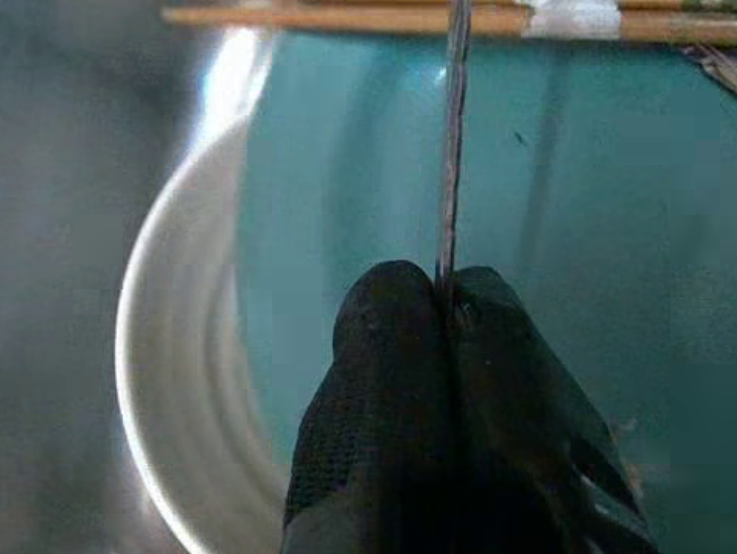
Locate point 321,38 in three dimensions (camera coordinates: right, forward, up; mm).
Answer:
(-14, 176, 68)

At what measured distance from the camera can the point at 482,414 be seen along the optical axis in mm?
65

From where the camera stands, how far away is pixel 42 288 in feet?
0.910

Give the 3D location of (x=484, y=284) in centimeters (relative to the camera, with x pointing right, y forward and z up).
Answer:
(1.6, 8.9, -0.1)

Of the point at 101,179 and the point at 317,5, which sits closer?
the point at 317,5

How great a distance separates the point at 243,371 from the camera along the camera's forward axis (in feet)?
0.624

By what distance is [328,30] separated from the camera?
0.581 feet

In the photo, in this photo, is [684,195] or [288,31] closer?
[684,195]

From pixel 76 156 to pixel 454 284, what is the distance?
240 millimetres

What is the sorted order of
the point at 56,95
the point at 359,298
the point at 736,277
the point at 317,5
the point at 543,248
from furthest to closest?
1. the point at 56,95
2. the point at 317,5
3. the point at 543,248
4. the point at 736,277
5. the point at 359,298

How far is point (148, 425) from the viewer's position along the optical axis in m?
0.189

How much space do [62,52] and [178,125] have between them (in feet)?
0.181

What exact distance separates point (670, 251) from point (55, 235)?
0.250m

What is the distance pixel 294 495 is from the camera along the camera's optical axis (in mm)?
63

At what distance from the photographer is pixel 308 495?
0.062 m

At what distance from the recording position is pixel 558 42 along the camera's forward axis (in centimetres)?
14.9

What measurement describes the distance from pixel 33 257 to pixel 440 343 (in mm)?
250
